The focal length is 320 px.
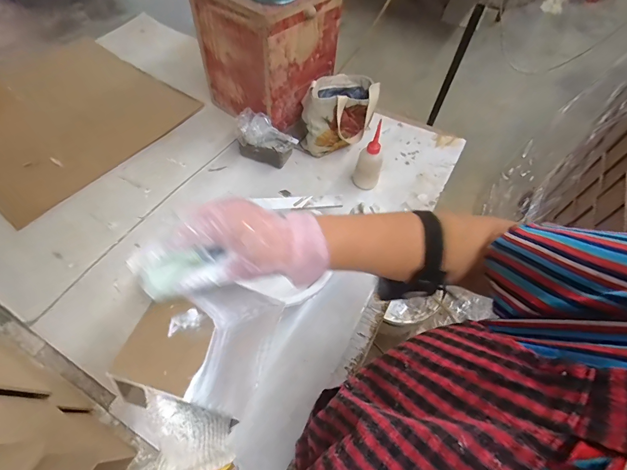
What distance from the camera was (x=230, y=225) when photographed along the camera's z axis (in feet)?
0.86

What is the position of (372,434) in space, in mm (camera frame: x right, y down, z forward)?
(40, 137, 221)

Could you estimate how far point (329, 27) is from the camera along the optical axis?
77.8cm

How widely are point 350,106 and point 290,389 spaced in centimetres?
63.9

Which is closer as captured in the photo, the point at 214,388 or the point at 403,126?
the point at 214,388

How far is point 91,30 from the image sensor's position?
208.3 centimetres

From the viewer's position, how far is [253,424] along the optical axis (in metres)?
0.54

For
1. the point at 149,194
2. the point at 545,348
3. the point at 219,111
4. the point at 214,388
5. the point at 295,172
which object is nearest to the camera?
the point at 545,348

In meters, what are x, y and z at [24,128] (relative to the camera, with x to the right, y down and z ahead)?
(-0.768, -0.283, 0.860)

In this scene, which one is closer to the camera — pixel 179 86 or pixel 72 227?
pixel 72 227

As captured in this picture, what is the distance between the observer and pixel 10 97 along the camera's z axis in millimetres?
919

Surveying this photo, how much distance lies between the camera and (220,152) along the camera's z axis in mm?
838

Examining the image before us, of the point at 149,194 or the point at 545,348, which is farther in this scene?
the point at 149,194

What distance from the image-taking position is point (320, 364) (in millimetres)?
589

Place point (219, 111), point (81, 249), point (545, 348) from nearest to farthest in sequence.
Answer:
point (545, 348), point (81, 249), point (219, 111)

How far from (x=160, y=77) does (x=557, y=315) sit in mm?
1140

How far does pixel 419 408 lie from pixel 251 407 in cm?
40.1

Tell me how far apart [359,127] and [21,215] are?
2.689 feet

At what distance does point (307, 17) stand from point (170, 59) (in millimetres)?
546

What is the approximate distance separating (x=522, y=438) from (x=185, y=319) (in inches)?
9.83

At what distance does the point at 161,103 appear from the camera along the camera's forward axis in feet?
2.92

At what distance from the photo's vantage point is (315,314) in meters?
0.62

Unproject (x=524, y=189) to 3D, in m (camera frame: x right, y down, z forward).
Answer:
(0.933, -0.203, 1.427)
